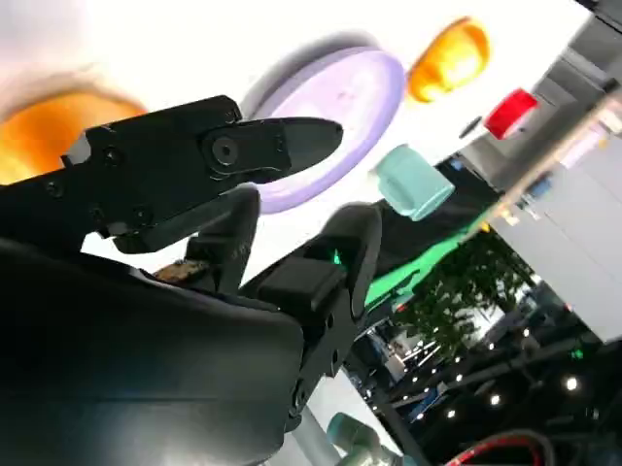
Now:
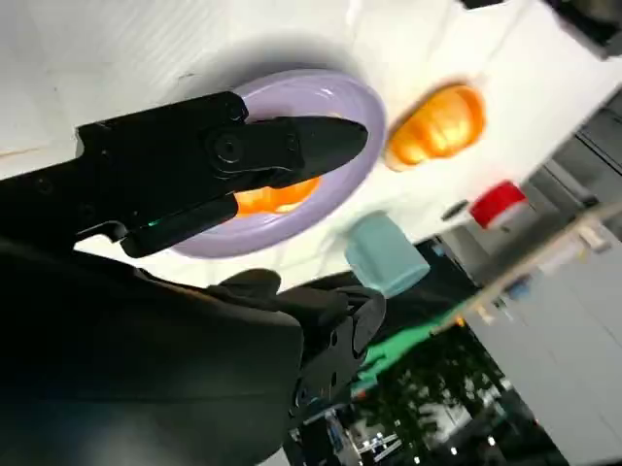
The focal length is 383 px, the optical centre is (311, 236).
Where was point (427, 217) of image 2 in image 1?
[445, 140]
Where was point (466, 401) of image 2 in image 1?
[499, 300]
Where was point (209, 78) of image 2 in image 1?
[267, 76]
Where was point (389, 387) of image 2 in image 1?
[424, 299]
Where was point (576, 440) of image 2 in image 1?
[606, 318]
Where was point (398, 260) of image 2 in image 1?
[425, 185]
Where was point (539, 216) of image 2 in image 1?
[557, 109]
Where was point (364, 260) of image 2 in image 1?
[396, 190]
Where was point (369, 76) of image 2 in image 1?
[387, 37]
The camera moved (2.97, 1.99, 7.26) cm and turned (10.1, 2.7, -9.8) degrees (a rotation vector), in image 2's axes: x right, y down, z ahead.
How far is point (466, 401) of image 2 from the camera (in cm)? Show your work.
Match in image 1: (499, 300)
Lens distortion: small
Without the rotation = (499, 300) rotated by (-10.1, -2.7, 9.8) degrees = (467, 401)
Shift in x = 467 - 466 = 1 px, too small to triangulate
Estimated depth ≈ 388.3 cm
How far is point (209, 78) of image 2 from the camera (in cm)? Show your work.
Match in image 1: (267, 76)
Lens distortion: small
Without the rotation = (267, 76) rotated by (-10.1, -2.7, 9.8) degrees = (273, 143)
Shift in y = 143 - 78 = 65 px
Pixels from centre = 143 - 236 = -93 px
Depth = (focal length · move down - pixels from centre · move ahead) / shift = (383 · 1.99 - (-93) · 7.26) / 65 = (762.17 - (-675.18)) / 65 = 1437.35 / 65 = 22.1 cm
